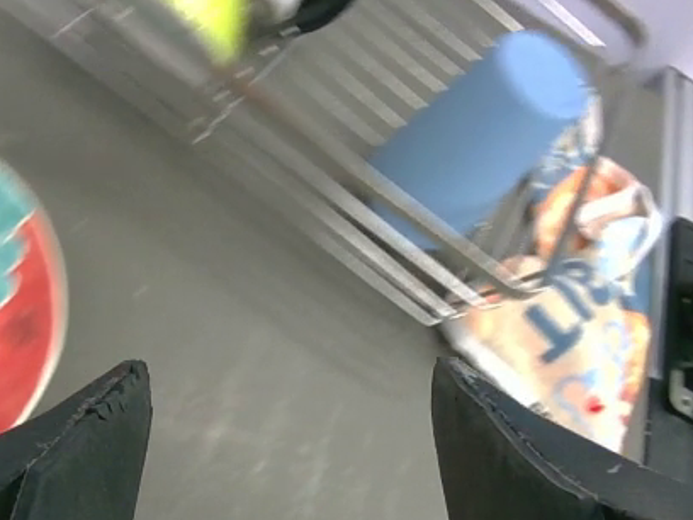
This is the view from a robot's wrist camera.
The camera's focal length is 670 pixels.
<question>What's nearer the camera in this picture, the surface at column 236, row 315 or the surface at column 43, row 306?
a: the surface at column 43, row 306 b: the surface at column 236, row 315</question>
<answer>a</answer>
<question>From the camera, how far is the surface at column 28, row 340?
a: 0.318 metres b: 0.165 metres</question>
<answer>a</answer>
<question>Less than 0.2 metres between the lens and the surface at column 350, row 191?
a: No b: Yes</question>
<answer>a</answer>
